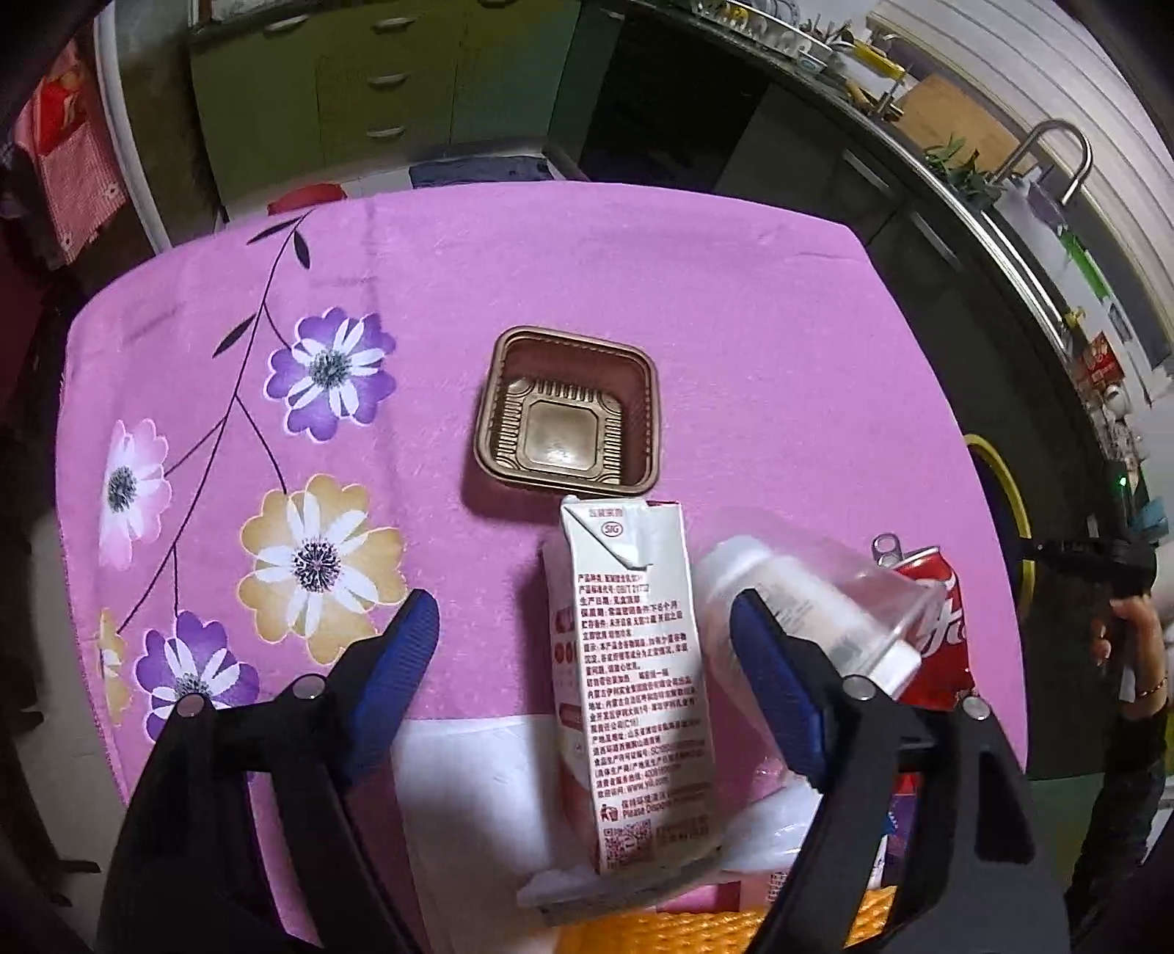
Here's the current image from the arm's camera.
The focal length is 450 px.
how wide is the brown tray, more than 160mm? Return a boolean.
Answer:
False
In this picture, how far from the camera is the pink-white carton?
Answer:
119mm
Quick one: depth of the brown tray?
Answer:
197mm
